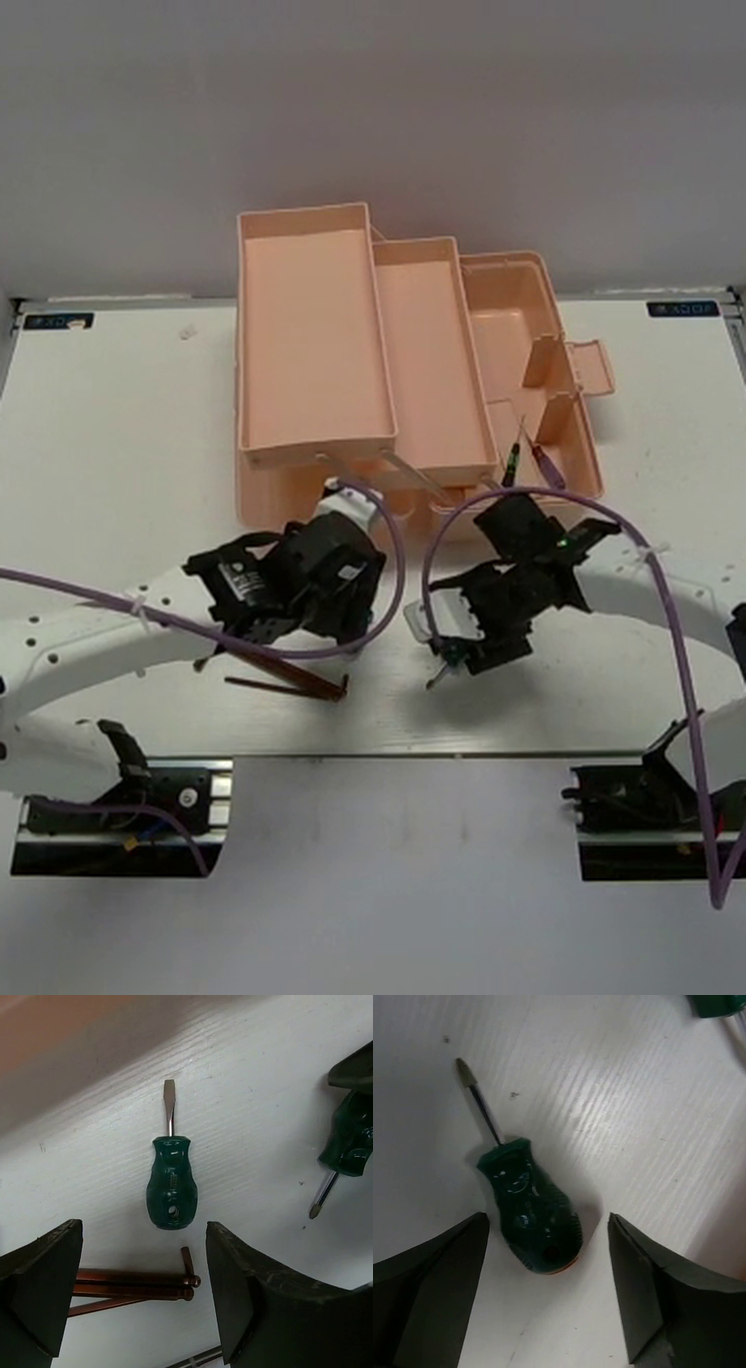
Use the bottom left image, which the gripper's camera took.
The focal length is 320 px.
The approach depth from the fingertips to the green flat-blade screwdriver seen at x=172, y=1186 is about 0.048 meters.
The left/right gap between the gripper fingers and the green flat-blade screwdriver seen at x=172, y=1186 measures 0.017 meters to the right.
